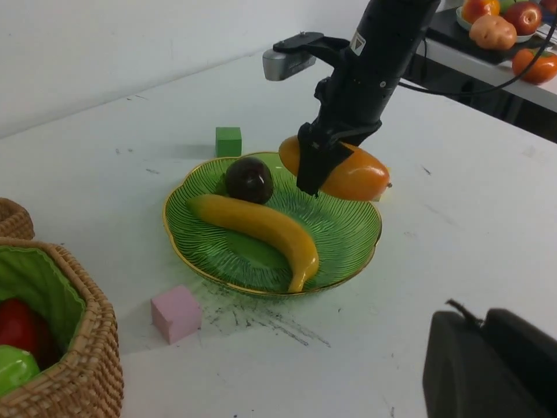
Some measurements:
[request] Checking: how far is the dark tray seen at column 480, row 47 from my camera right now (millimetres)? Just the number.
[reply] 1025
[request] How far back from the lens is point column 201, row 293 (millimetres)? Just the number.
[reply] 519
[request] distance from the dark tray seen at column 480, row 47 to point column 201, row 293 (millimetres)? Just the number.
[reply] 794
[request] Give the depth of point column 394, row 58 relative to the camera. I need it in millimetres. Just the number.
[reply] 451
[request] Can you tell how far point column 28, row 128 is from the camera (millimetres)? Just the number.
[reply] 712
[request] If I'm looking through this camera, how far away is point column 275, row 223 (millimetres)? Just the number.
[reply] 554
[request] Tell me how far into the scene point column 34, row 58 sits, measured from the camera. I need it in millimetres. Just the number.
[reply] 679
